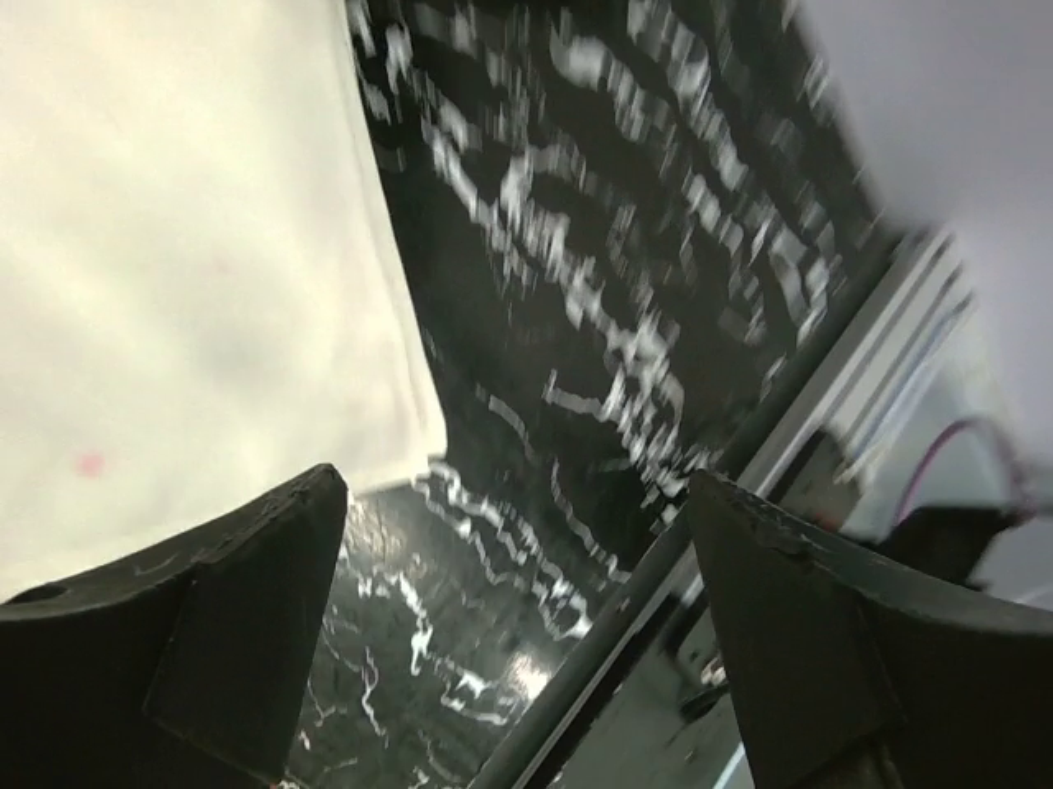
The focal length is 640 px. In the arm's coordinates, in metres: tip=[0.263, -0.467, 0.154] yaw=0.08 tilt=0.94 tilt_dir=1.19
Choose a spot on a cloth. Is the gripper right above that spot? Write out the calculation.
Cloth: pixel (209, 341)
Going straight down, the gripper lands at: (344, 426)
Error right in the picture ≈ -0.052 m
Error up in the picture ≈ 0.034 m
Picture right, in the arm's axes = (cos(yaw), sin(yaw)) = (cos(0.08), sin(0.08)) = (0.997, 0.080)
Picture up, in the arm's axes = (-sin(yaw), cos(yaw)) = (-0.080, 0.997)
Move = error right · picture right + error up · picture up = -0.052 · (0.997, 0.080) + 0.034 · (-0.080, 0.997) = (-0.055, 0.030) m
New position = tip + move = (0.263, -0.467) + (-0.055, 0.030) = (0.208, -0.437) m
Distance to move = √((-0.055)² + 0.030²) = 0.063 m
Lined up (within 0.02 m)? 0.063 ≥ 0.02, so no
